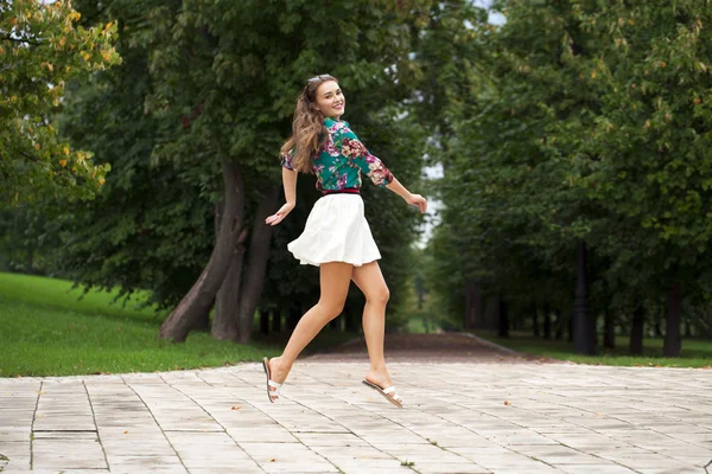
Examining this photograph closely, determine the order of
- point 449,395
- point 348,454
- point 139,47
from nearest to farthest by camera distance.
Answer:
point 348,454 < point 449,395 < point 139,47

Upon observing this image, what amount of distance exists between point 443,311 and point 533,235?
52.0m

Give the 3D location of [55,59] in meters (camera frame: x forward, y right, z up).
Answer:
(14.53, -4.01, 2.36)

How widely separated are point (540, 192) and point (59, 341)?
43.8 ft

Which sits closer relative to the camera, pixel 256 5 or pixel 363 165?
pixel 363 165

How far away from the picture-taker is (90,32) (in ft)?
48.5

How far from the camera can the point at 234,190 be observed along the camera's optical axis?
20.9m

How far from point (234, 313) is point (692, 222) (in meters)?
9.72

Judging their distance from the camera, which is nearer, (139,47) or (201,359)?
(201,359)

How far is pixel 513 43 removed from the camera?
29438mm

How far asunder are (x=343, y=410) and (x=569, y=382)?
4.23m

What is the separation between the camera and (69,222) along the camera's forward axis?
29906 millimetres

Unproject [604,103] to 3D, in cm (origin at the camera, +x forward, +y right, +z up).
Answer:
(2295, 523, 281)

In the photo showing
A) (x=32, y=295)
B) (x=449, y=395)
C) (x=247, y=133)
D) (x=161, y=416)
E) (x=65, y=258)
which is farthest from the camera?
(x=32, y=295)

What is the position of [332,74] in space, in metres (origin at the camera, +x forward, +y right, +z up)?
(19.44, -0.41, 2.91)

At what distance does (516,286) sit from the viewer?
3534cm

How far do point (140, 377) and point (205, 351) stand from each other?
683cm

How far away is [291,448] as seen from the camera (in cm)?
657

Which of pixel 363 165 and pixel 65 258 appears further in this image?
pixel 65 258

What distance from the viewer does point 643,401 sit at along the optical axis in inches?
388

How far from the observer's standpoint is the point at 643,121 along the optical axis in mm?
21672

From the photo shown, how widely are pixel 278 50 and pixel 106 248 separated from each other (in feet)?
37.6

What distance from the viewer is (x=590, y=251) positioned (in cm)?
2783
